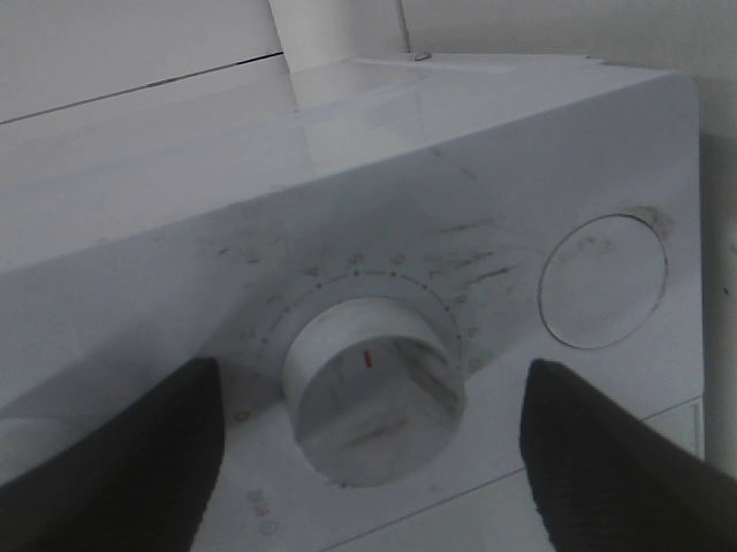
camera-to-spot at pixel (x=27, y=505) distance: 67mm
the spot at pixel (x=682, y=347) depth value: 158mm
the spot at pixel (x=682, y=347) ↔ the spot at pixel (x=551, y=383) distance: 73mm
